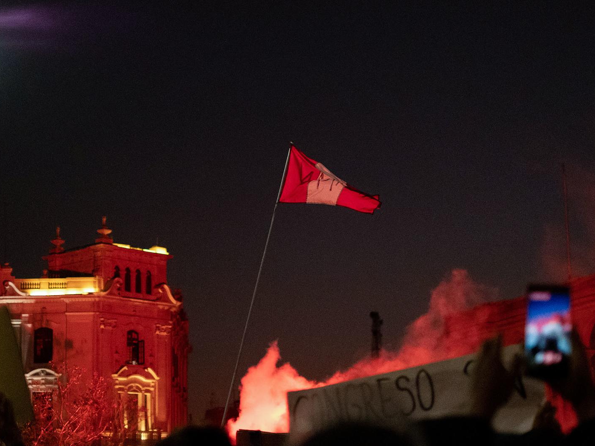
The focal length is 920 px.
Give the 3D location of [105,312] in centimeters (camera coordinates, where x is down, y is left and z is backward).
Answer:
(553, 1193, -5733)

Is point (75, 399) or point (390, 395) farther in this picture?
point (75, 399)

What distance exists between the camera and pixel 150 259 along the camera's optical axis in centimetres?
6212

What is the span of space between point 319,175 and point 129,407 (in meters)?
41.2

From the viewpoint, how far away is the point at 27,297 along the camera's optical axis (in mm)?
57092

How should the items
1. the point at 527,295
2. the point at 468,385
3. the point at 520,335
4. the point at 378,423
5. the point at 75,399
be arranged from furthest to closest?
the point at 75,399 > the point at 520,335 > the point at 468,385 > the point at 527,295 > the point at 378,423

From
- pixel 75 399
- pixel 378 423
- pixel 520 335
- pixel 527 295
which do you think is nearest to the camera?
pixel 378 423

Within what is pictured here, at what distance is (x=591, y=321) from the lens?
41284 millimetres

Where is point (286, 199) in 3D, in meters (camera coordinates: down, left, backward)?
(-0.48, 0.24, -19.14)

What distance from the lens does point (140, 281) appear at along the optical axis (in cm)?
6155

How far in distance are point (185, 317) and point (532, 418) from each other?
6706 centimetres

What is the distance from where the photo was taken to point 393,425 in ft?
6.45

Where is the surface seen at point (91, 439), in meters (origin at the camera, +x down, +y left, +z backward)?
(11.84, 11.26, -50.58)

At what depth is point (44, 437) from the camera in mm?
48819

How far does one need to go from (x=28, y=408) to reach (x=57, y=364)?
45.9 metres

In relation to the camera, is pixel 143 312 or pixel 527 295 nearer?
pixel 527 295

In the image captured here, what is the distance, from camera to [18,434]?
533cm

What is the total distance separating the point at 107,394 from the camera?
182 ft

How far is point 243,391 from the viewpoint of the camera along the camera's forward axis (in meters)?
34.1

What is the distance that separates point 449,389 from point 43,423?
4825 cm

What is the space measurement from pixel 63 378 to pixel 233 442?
5444 centimetres

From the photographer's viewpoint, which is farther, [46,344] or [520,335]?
[46,344]

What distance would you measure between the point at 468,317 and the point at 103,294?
73.6ft
